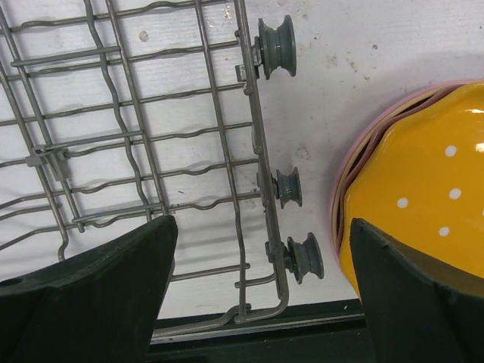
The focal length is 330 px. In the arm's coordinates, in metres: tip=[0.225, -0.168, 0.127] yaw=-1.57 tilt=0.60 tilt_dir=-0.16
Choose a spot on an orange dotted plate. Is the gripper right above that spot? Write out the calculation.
Orange dotted plate: pixel (474, 184)
Spot straight below the gripper: (253, 164)
Error right in the picture ≈ 0.154 m
Error up in the picture ≈ -0.006 m
Picture right, in the arm's axes = (cos(yaw), sin(yaw)) = (cos(-1.57), sin(-1.57)) = (0.001, -1.000)
Picture up, in the arm's axes = (-sin(yaw), cos(yaw)) = (1.000, 0.001)
Move = error right * picture right + error up * picture up = 0.154 * (0.001, -1.000) + (-0.006) * (1.000, 0.001) = (-0.006, -0.154) m
New position = tip + move = (0.225, -0.168) + (-0.006, -0.154) = (0.219, -0.322) m
Length of the move = sqrt((-0.006)^2 + (-0.154)^2) = 0.154 m
Lined up (within 0.02 m)? 0.154 >= 0.02, so no
